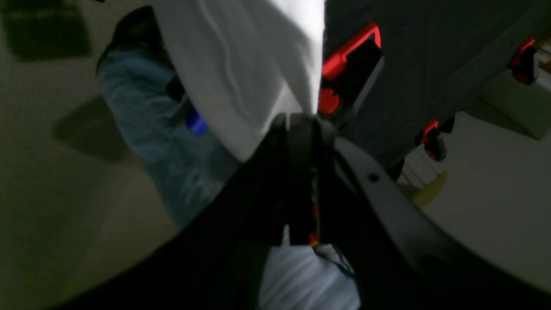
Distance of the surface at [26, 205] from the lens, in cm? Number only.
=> 115.8
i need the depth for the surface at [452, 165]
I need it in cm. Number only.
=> 168.5
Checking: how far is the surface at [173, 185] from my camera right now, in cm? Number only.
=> 59.0
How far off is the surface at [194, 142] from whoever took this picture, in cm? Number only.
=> 61.0
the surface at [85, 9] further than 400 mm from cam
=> yep
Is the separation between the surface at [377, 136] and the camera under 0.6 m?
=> yep
